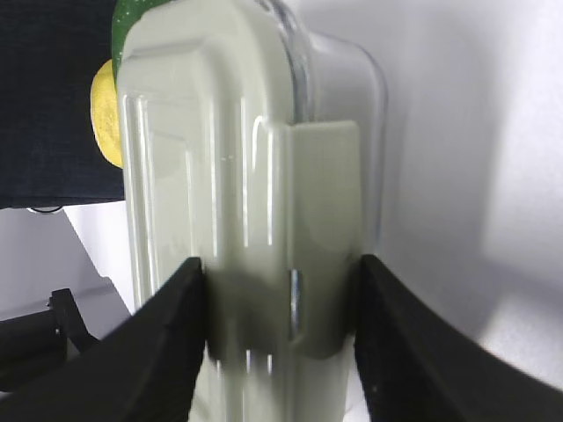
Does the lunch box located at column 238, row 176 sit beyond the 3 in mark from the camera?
yes
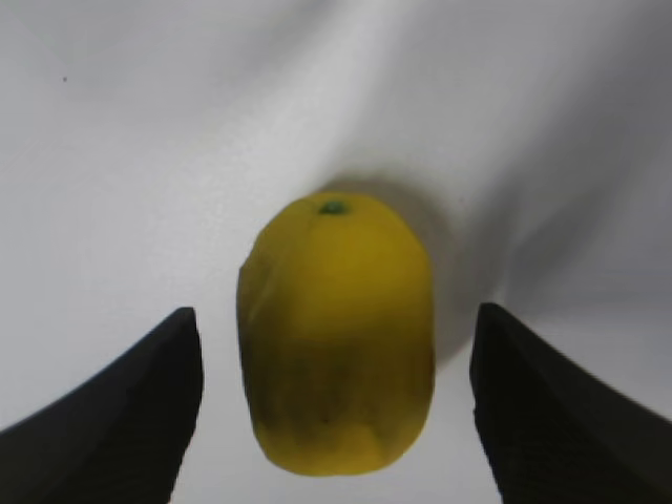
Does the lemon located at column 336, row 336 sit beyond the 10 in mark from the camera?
no
